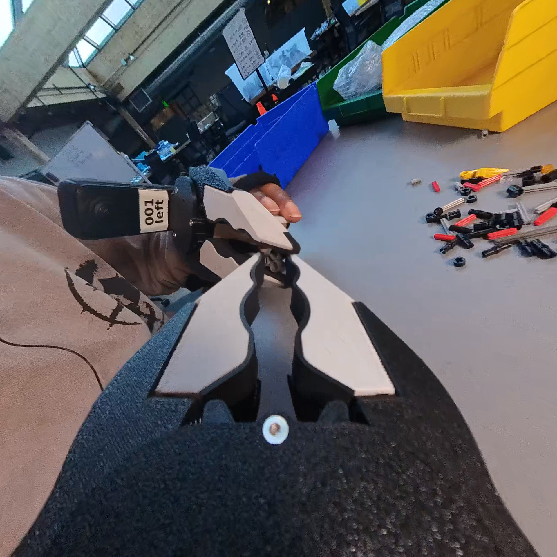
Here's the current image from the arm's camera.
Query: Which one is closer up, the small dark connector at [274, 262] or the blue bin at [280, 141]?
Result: small dark connector
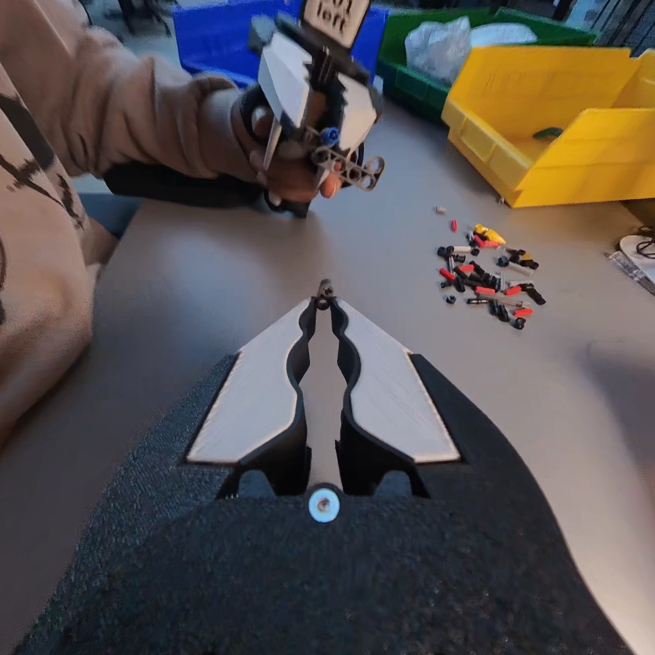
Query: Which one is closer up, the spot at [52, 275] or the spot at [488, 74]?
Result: spot at [52, 275]
